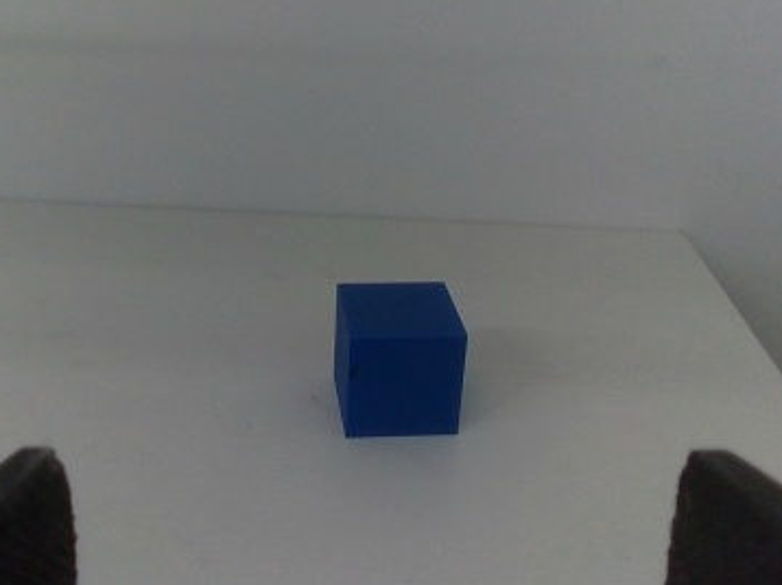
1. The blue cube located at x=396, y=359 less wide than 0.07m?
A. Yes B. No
A.
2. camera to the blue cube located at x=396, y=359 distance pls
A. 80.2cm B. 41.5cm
B.
